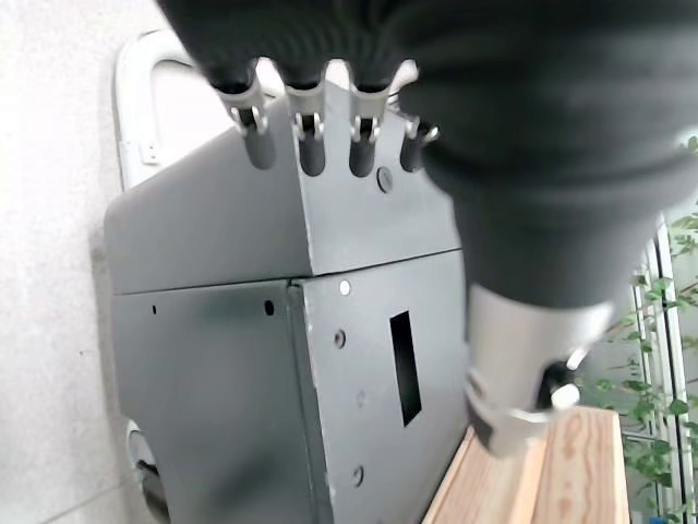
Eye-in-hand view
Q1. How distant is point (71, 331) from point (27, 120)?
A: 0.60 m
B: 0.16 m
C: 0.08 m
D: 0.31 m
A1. D

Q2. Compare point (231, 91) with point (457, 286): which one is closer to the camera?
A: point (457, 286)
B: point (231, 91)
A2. B

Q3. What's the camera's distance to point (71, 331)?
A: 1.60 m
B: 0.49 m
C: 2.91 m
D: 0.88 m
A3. B

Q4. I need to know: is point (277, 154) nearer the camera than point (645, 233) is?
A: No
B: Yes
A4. A

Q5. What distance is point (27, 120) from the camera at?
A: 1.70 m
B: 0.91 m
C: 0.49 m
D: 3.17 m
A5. C

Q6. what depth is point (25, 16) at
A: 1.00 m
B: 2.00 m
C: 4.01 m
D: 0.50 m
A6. D

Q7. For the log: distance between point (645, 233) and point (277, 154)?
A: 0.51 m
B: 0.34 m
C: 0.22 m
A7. C

